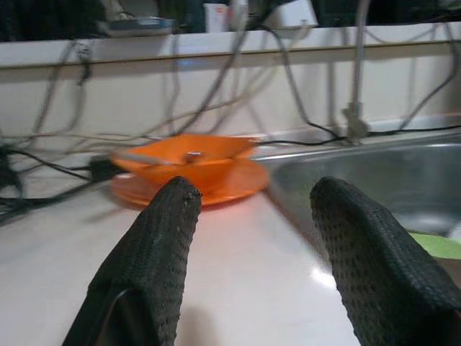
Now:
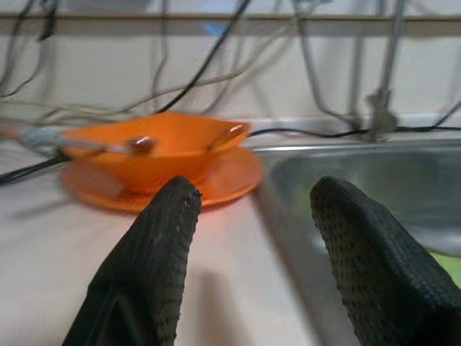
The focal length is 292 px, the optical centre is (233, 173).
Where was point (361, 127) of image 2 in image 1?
[340, 135]
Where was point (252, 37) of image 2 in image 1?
[246, 69]
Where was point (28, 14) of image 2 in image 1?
[65, 63]
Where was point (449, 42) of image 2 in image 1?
[401, 62]
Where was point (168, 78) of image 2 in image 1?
[179, 106]
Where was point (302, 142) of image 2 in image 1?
[293, 150]
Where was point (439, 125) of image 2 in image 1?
[402, 128]
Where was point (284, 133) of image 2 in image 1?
[278, 144]
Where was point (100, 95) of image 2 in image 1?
[123, 124]
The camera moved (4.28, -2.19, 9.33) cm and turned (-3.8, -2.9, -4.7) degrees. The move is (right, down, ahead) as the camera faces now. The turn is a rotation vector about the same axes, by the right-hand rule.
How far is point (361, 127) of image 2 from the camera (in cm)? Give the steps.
Same point in image 1: (340, 135)
Lens distortion: small
Without the rotation = (340, 135) rotated by (3.8, 2.9, 4.7) degrees = (362, 124)
Shift in y = 124 - 127 = -3 px, too small to triangulate
Depth by eye ≈ 54.1 cm
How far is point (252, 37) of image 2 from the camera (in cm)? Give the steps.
Same point in image 1: (246, 69)
Lens distortion: small
Without the rotation = (246, 69) rotated by (3.8, 2.9, 4.7) degrees = (271, 48)
Shift in x = 271 - 252 = 19 px
Pixels from centre = 271 - 233 = 38 px
Depth = (focal length · move right - pixels from centre · move ahead) / shift = (292 · 4.28 - 38 · 9.33) / 19 = (1249.76 - 354.54) / 19 = 895.22 / 19 = 47.1 cm
